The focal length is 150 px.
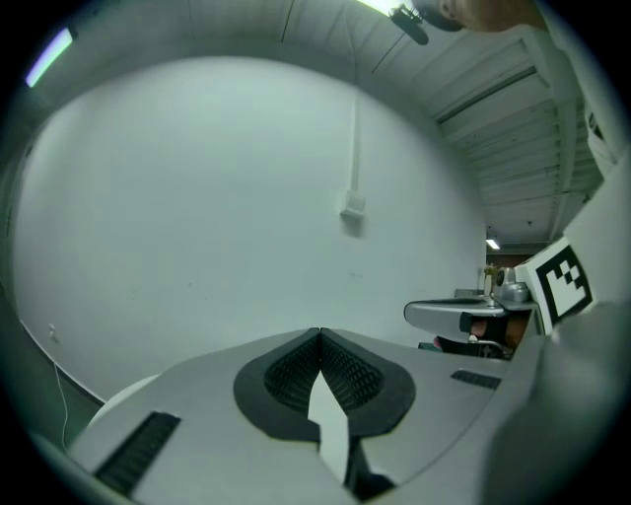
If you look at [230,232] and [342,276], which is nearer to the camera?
[230,232]

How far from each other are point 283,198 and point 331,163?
262mm

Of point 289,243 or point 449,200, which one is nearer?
point 289,243

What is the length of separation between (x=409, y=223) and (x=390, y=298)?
0.398m

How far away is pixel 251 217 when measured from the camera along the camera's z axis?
464mm

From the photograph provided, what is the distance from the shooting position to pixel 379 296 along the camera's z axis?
24.76 inches

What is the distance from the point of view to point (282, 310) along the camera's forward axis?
1.613 feet

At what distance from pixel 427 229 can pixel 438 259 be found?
223 mm

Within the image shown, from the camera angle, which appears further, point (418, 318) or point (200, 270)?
point (200, 270)

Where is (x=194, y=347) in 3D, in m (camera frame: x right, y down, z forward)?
(-0.431, 0.329, 0.383)

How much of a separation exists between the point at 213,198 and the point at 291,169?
11.61 inches

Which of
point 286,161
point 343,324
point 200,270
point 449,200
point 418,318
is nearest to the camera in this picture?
point 418,318

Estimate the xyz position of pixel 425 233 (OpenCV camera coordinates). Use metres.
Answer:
(0.622, -0.120, 0.747)

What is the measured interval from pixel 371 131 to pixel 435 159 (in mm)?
633

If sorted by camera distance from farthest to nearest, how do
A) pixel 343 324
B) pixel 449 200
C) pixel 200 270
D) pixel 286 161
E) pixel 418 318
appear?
1. pixel 449 200
2. pixel 343 324
3. pixel 286 161
4. pixel 200 270
5. pixel 418 318

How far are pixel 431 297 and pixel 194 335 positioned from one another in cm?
119.1

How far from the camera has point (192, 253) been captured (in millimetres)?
401

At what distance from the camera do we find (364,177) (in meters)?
0.609

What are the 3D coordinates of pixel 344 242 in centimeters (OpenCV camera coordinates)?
(10.5, -4.6, 57.3)

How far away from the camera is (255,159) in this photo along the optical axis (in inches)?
18.34

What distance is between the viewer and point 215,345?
409mm

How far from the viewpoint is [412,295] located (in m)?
0.708

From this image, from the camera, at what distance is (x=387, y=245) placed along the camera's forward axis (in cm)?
64.7
